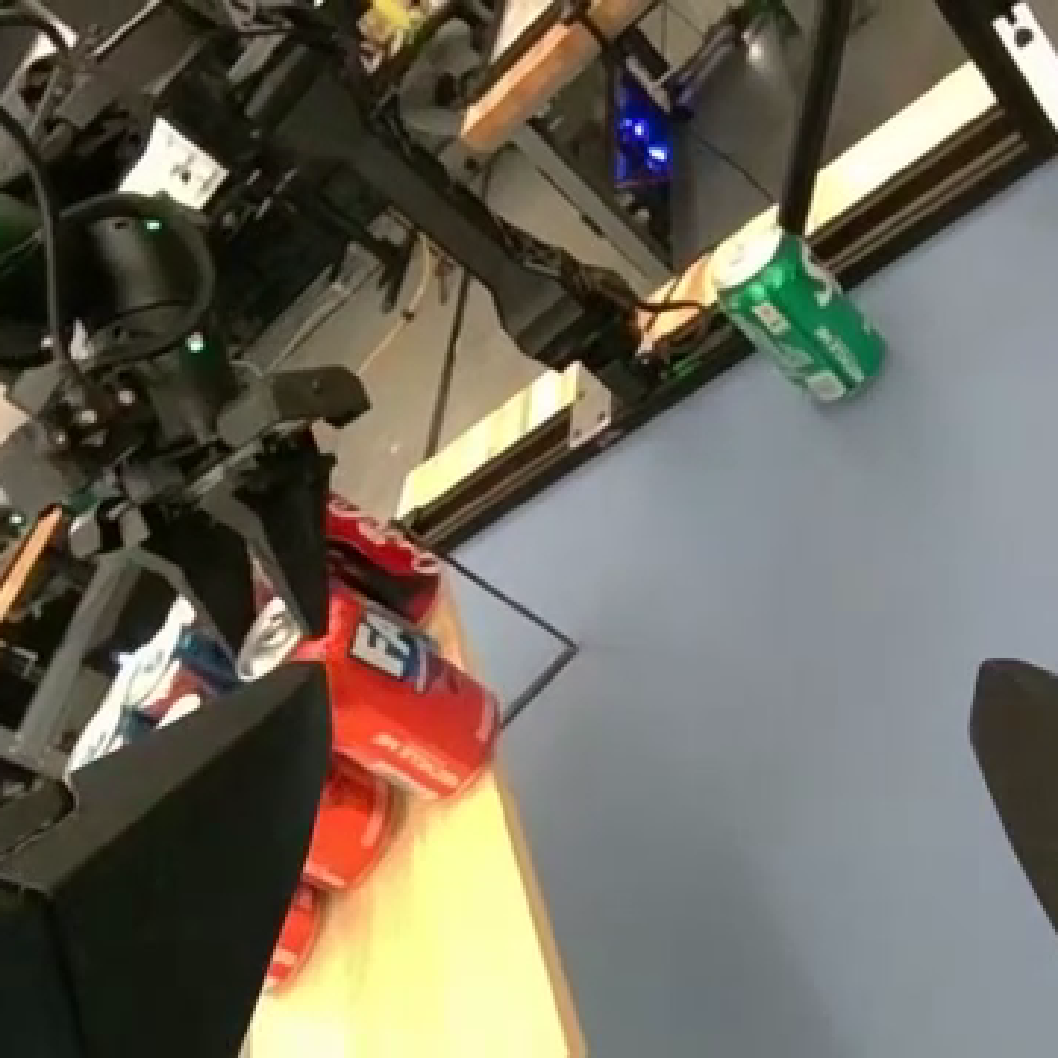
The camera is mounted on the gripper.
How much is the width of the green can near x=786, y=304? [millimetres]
Roughly 71 mm.
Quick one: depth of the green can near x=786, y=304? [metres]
Roughly 0.658 m.
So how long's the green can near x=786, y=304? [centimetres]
Roughly 14.4 cm.
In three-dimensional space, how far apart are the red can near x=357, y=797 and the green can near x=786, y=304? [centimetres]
Roughly 42.7 cm.
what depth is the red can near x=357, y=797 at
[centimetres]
Roughly 52.7 cm.
